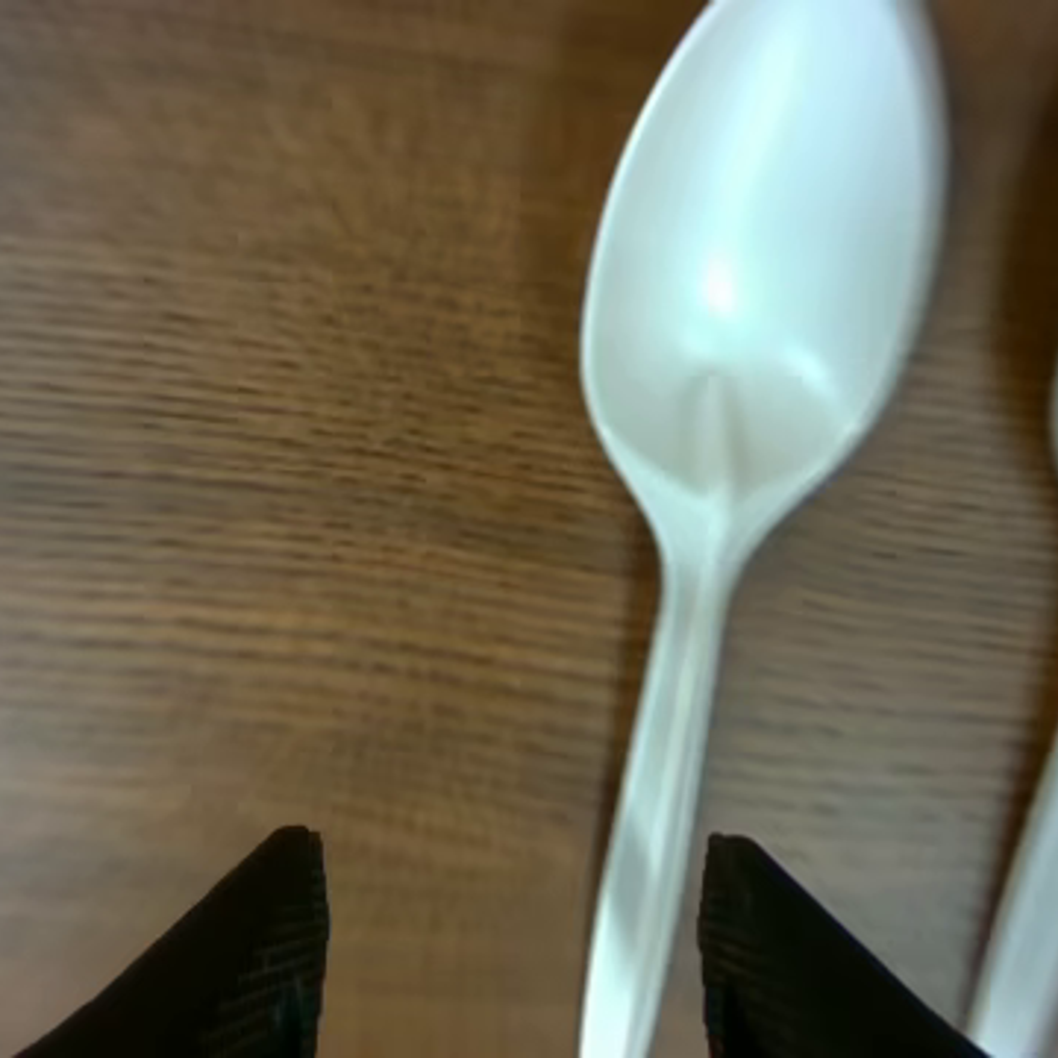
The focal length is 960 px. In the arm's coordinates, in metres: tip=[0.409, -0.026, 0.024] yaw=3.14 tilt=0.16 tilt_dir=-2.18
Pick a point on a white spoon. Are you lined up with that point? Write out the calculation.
White spoon: at (765, 251)
Where the gripper would land: (487, 700)
Offset right in the picture ≈ 0.030 m
Offset up in the picture ≈ 0.059 m
Picture right, in the arm's axes = (cos(yaw), sin(yaw)) = (cos(3.14), sin(3.14)) = (-1.000, 0.002)
Picture up, in the arm's axes = (-sin(yaw), cos(yaw)) = (-0.002, -1.000)
Move = offset right × picture right + offset up × picture up = 0.030 × (-1.000, 0.002) + 0.059 × (-0.002, -1.000) = (-0.030, -0.059) m
Target = tip + move = (0.409, -0.026) + (-0.030, -0.059) = (0.379, -0.085) m
Distance to move = √((-0.030)² + (-0.059)²) = 0.066 m
Lined up (within 0.02 m)? 0.066 ≥ 0.02, so no
